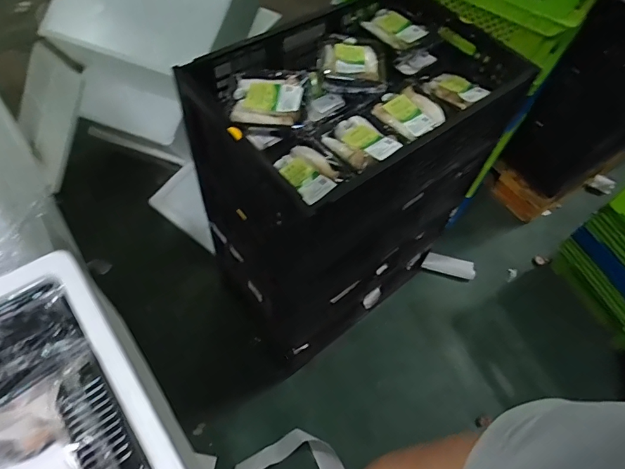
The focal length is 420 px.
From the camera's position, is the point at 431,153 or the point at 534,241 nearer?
the point at 431,153

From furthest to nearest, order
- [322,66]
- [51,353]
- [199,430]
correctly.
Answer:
[199,430]
[322,66]
[51,353]

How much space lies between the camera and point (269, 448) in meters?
1.181

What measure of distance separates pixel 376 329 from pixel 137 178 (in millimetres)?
944

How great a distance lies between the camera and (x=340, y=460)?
1182 mm

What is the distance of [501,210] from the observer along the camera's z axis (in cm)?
161.0

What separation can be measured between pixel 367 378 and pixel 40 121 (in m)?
1.404

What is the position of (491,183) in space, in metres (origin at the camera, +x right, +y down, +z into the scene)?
(0.682, -0.194, 1.612)

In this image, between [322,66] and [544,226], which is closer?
[322,66]

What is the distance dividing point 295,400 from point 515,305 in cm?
77.0

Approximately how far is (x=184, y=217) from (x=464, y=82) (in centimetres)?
99.9

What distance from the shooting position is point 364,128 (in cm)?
77.5

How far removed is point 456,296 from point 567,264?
0.382 metres

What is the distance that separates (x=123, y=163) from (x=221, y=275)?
50.7 cm

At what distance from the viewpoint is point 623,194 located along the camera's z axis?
1.119 m

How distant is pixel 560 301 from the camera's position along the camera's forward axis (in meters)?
1.398

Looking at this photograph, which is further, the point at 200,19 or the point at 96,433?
the point at 200,19

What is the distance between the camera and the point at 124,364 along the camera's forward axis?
0.386m

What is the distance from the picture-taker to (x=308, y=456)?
1.182 m

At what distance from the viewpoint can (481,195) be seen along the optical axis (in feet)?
5.283

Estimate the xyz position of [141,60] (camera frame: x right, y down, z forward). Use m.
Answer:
(-0.539, -0.547, 1.331)

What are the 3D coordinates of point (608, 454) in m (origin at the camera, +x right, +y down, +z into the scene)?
(0.125, 0.093, 0.179)

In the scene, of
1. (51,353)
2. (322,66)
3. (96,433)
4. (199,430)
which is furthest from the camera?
(199,430)
